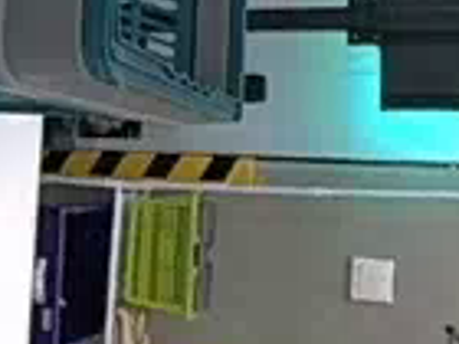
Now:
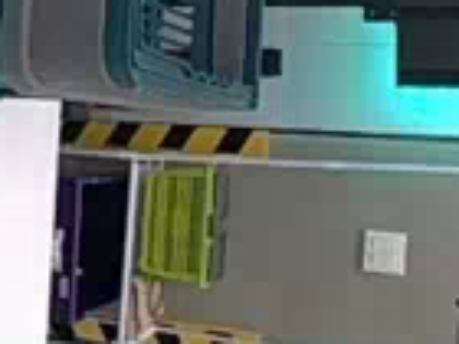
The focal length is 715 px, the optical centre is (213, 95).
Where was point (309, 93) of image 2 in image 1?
[294, 119]
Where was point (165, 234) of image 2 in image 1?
[150, 262]
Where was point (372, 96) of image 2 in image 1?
[356, 123]
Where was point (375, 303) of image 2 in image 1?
[364, 332]
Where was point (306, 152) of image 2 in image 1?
[291, 179]
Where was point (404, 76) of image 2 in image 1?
[388, 101]
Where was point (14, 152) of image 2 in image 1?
out of view
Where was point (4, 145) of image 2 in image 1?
out of view
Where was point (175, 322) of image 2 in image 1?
out of view
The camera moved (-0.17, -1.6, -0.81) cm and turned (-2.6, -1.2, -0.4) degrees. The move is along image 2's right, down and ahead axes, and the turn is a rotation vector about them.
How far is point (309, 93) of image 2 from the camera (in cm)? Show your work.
In image 1: (294, 119)
Lens distortion: small
Without the rotation = (294, 119) rotated by (2.6, 1.2, 0.4) degrees = (309, 87)
Disparity in y = 87 − 93 = -6 px, too small to triangulate
Depth by eye ≈ 225.4 cm
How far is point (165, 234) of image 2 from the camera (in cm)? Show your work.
In image 1: (150, 262)
Lens distortion: small
Without the rotation = (150, 262) rotated by (2.6, 1.2, 0.4) degrees = (165, 227)
Disparity in y = 227 − 234 = -7 px, too small to triangulate
Depth by eye ≈ 200.3 cm
